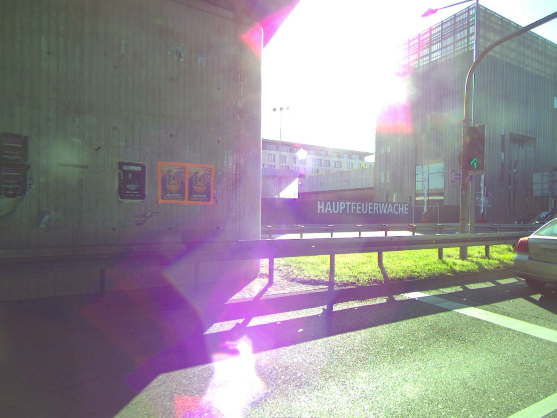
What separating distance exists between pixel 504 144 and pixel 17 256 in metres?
56.0

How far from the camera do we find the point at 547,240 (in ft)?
17.9

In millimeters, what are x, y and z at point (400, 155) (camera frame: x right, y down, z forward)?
(19220, -8128, 53350)

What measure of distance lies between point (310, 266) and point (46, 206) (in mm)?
4476

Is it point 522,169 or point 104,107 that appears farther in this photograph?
point 522,169

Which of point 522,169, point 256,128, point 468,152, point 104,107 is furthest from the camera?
point 522,169

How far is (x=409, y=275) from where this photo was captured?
21.5ft

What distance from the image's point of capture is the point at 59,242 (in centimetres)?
501

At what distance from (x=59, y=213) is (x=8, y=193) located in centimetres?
62

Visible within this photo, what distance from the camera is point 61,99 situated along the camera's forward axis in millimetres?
4966

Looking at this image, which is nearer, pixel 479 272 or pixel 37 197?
pixel 37 197

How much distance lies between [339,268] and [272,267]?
1.52 metres

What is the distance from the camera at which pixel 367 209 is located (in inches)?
1375

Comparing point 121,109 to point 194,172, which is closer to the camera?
point 121,109

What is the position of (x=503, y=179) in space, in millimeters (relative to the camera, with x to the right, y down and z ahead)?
(31538, -3911, 47000)

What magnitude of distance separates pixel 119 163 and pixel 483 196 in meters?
41.8

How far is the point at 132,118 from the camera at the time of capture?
17.9 feet

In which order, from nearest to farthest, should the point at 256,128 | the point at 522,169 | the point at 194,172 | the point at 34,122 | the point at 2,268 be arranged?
the point at 2,268
the point at 34,122
the point at 194,172
the point at 256,128
the point at 522,169

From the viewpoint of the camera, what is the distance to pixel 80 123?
514cm

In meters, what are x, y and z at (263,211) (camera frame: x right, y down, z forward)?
(-1.27, 0.26, 29.34)

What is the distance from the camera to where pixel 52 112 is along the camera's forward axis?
4.94 meters

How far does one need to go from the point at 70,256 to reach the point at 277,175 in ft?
86.0

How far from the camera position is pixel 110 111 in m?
5.33
